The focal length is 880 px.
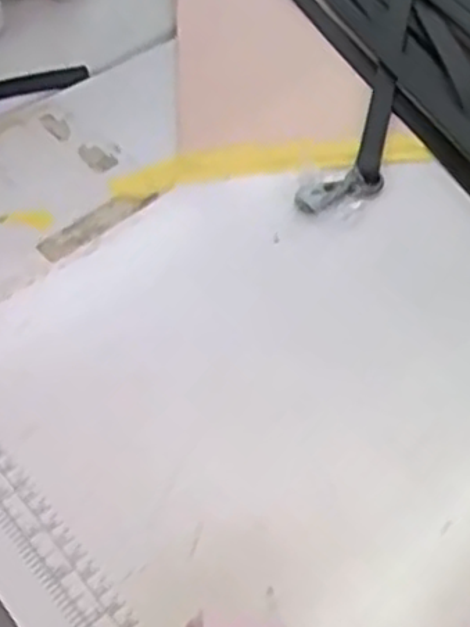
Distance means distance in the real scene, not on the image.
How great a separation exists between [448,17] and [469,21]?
0.015 metres

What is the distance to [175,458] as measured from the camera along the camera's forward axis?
1.350 ft

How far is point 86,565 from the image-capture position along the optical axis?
1.252 ft

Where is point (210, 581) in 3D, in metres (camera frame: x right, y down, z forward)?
(-0.011, 0.114, 0.376)

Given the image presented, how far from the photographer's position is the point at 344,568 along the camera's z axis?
0.373 metres

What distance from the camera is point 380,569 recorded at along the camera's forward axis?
0.371 m

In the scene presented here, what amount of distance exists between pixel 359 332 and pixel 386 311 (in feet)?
0.072

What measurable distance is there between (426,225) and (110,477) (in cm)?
24.0

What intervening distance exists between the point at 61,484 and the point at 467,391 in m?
0.201

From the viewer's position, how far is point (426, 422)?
426 millimetres

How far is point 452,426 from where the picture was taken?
423mm

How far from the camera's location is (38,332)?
47.4cm

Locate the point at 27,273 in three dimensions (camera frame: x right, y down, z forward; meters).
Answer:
(-0.120, -0.023, 0.509)

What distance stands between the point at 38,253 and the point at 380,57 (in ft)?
0.937

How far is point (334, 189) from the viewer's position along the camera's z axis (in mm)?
530

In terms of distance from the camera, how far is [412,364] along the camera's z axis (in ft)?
1.473

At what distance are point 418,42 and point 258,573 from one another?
0.416m

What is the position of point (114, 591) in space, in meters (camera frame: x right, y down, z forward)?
(-0.051, 0.117, 0.373)
